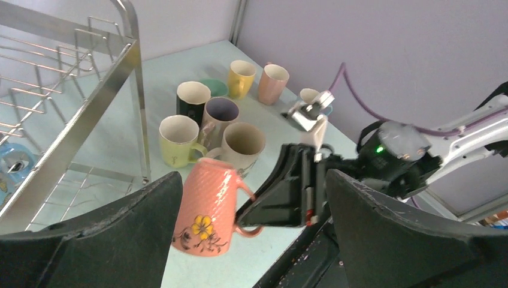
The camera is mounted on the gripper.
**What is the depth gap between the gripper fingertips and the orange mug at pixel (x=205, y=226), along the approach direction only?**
approximately 3.3 cm

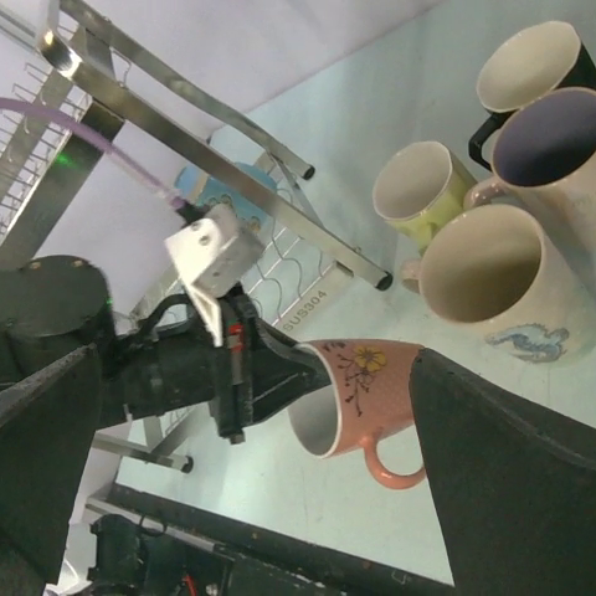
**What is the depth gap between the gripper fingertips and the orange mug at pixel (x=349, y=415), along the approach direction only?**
approximately 7.5 cm

